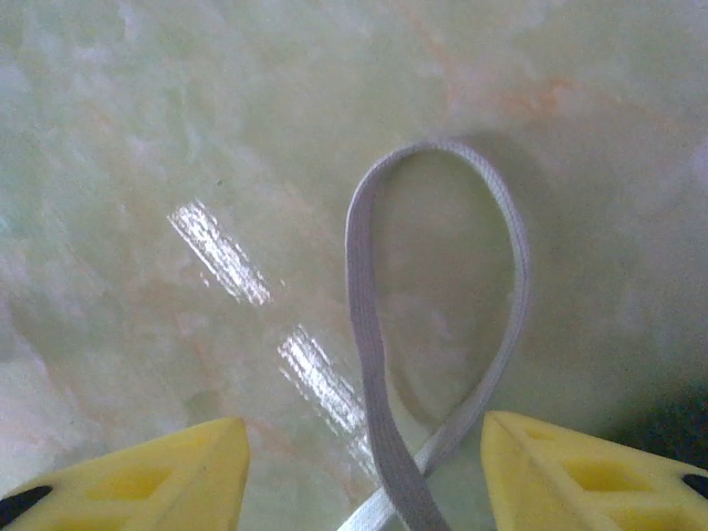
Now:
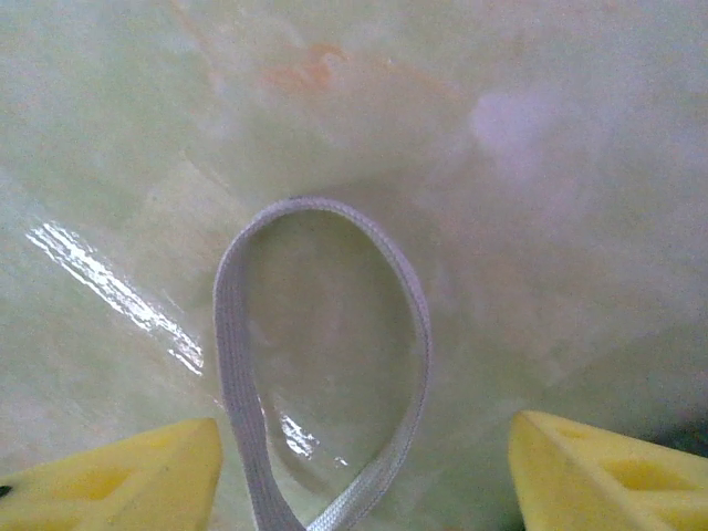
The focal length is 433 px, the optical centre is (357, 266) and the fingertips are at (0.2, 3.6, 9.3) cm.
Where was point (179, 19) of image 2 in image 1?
[434, 52]
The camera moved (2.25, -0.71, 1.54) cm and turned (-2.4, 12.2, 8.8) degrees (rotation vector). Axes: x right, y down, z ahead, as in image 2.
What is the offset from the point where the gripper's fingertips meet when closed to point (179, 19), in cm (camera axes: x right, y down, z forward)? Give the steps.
Match in image 1: (434, 52)
Lens distortion: small
With the camera's turn undone = (434, 52) rotated by (2.4, -12.2, -8.8) degrees = (307, 28)
Parallax in x = 307 − 179 = 128 px
Pixels from centre = 307 − 357 = -50 px
Depth = (focal length × move right − pixels from centre × move ahead) ÷ parallax = (433 × 2.25 − (-50) × 1.54) ÷ 128 = (974.25 − (-77)) ÷ 128 = 1051.25 ÷ 128 = 8.2 cm
Right of the camera = (x − centre x) × depth ÷ focal length = (179 − 357) × 8.2 ÷ 433 = -3.4 cm
Down from the camera = (y − centre y) × depth ÷ focal length = (19 − 266) × 8.2 ÷ 433 = -4.7 cm
Offset = (right, down, depth) − fingertips = (-3.4, -4.7, 8.2) − (0.2, 3.6, 9.3) = (-3.6, -8.3, -1.1) cm
Between the fingers? no
